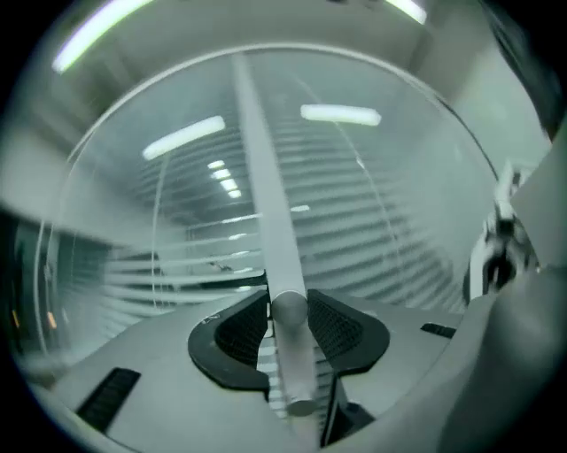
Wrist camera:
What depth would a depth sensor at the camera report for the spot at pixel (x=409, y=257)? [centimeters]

17 cm

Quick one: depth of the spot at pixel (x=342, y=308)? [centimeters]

8 cm

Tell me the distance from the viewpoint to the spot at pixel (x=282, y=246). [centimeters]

11 cm

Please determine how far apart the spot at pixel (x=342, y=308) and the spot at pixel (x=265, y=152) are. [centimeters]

16 cm

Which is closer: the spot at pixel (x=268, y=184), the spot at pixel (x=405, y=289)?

the spot at pixel (x=268, y=184)

